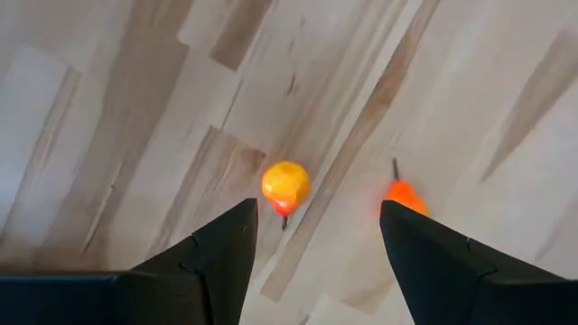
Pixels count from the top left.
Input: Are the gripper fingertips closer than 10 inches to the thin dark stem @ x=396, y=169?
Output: yes
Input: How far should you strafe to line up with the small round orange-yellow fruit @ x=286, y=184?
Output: left 0.5 inches
